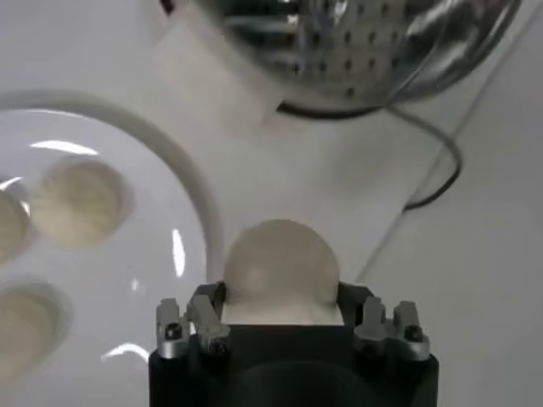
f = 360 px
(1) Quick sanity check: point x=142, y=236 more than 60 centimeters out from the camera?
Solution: nope
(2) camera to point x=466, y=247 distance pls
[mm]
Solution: From the viewpoint of this photo, point x=466, y=247 is 505 millimeters away.
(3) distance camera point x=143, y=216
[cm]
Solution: The camera sees point x=143, y=216 at a depth of 42.9 centimeters.
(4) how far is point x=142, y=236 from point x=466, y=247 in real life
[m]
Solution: A straight line from point x=466, y=247 to point x=142, y=236 would be 0.433 meters long.
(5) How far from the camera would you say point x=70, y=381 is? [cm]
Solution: The distance between the lens and point x=70, y=381 is 43.2 centimeters.
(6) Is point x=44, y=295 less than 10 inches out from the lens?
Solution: nope
